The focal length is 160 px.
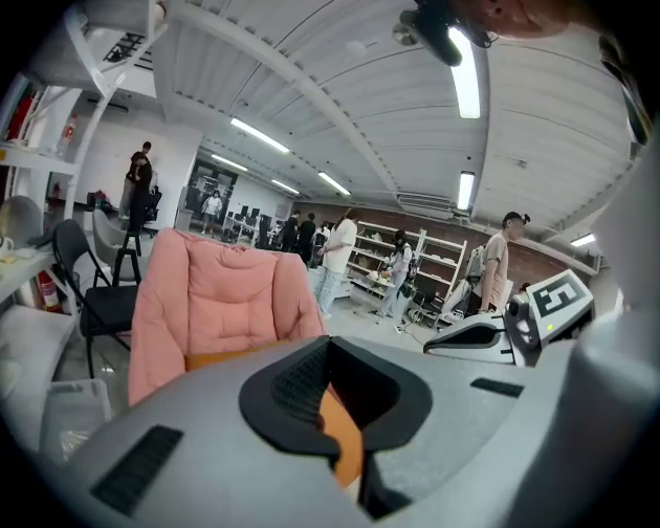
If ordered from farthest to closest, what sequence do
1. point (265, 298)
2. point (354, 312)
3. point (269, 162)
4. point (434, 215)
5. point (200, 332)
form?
point (269, 162), point (434, 215), point (354, 312), point (265, 298), point (200, 332)

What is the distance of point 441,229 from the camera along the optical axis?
3695mm

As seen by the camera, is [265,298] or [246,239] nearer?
[265,298]

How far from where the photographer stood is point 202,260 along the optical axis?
0.491 m

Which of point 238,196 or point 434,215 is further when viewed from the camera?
point 238,196

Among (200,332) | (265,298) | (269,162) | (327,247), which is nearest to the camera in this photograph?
(200,332)

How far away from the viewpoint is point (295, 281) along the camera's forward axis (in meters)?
0.711

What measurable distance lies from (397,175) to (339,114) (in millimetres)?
1946

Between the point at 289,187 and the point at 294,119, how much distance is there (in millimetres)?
2684

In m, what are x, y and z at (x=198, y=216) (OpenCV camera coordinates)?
(-4.230, -1.520, 4.105)

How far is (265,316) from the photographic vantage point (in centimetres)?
63.5

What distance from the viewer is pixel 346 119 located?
1.870 meters

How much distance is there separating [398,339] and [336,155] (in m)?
3.778

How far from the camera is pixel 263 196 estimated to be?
4.625 metres

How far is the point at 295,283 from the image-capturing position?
706mm

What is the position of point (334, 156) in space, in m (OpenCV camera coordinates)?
(0.109, -2.433, 3.165)

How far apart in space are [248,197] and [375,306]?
4.853 m

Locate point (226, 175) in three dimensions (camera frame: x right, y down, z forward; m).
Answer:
(-3.293, -2.819, 4.116)

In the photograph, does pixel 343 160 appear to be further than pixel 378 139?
Yes

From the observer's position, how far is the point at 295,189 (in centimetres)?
481.1

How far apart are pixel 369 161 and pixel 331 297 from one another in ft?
8.435

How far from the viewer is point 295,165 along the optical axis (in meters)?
3.964

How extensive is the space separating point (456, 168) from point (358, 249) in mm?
3202
